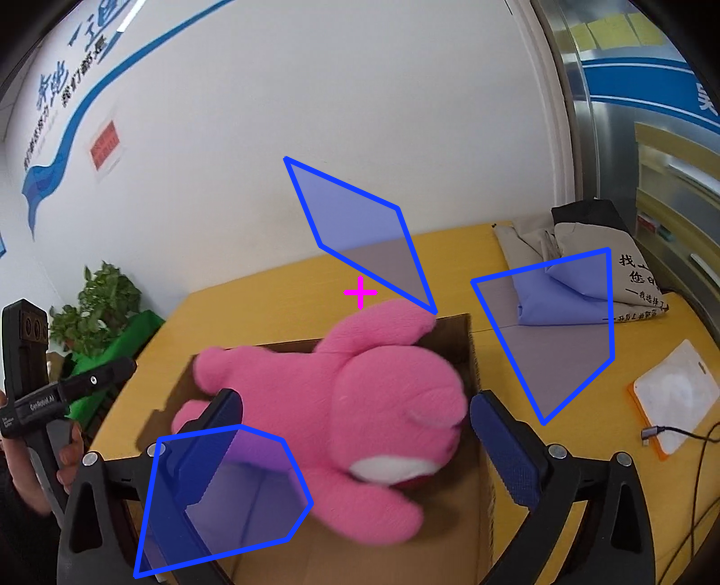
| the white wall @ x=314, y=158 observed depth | 63 cm. |
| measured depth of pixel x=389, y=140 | 57 cm. |
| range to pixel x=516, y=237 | 51 cm. |
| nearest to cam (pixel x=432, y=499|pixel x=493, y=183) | Pixel x=432, y=499. |
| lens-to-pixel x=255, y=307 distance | 68 cm. |
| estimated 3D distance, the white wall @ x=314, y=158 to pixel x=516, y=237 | 52 cm. |
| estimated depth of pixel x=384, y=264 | 65 cm. |
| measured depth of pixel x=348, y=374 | 26 cm. |
